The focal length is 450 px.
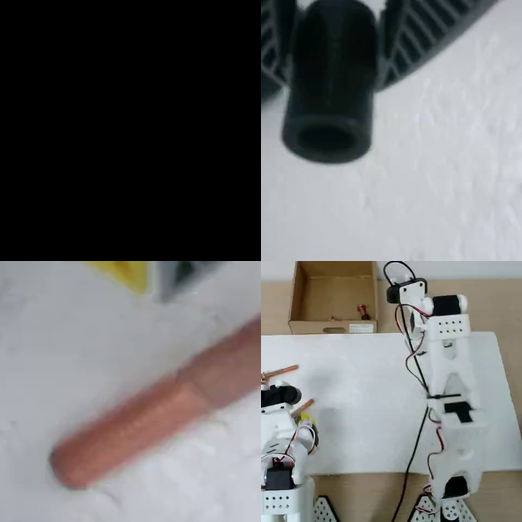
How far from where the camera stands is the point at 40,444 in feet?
0.53

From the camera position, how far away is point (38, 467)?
0.16 m

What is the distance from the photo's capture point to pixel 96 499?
158 millimetres

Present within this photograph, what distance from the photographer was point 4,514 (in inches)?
6.25
